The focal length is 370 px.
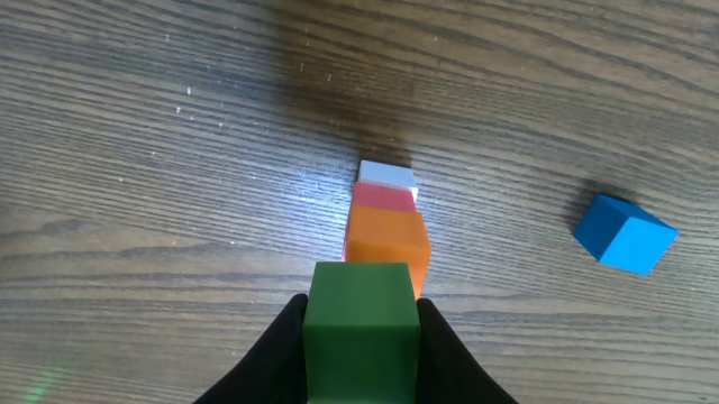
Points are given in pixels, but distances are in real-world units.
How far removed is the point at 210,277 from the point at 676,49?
255mm

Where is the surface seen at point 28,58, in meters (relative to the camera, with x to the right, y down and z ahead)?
(-0.150, -0.067, 0.165)

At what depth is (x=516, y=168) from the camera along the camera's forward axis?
0.595ft

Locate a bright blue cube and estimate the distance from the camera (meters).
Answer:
(625, 233), 0.166 meters

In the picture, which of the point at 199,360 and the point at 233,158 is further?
the point at 199,360

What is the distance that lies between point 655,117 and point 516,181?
0.068 metres

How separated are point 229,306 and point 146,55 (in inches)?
5.58

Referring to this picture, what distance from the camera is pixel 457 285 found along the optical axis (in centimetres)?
21.0

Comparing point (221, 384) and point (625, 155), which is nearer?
point (221, 384)

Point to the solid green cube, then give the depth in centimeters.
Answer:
[360,320], 8.4 centimeters

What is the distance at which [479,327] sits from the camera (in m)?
0.223

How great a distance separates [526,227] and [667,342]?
0.129 m

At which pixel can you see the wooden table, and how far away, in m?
(134, 168), 0.185 m

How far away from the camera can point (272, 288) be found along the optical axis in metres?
0.214

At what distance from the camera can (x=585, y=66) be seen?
0.162m

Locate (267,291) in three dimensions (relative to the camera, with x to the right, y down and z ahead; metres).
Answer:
(-0.054, 0.050, 0.215)

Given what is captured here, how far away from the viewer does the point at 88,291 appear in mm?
217

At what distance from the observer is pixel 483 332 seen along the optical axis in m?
0.224

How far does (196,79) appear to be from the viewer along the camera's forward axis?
6.58 inches

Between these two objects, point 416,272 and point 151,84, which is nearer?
point 416,272
